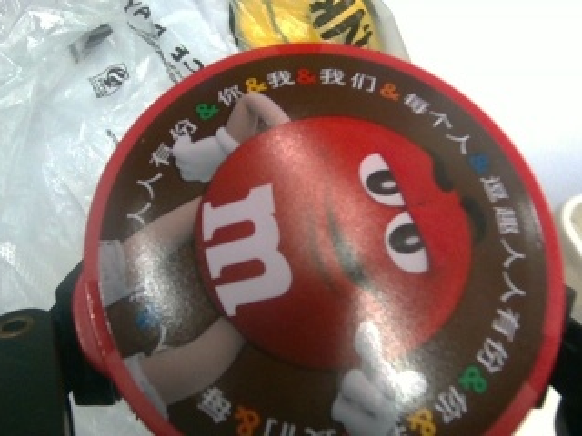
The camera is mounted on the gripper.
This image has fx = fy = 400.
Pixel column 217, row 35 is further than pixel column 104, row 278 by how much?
~0.170 m
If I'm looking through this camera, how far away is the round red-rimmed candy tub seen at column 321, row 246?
~0.068 m
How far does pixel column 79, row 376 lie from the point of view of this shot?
~0.063 m
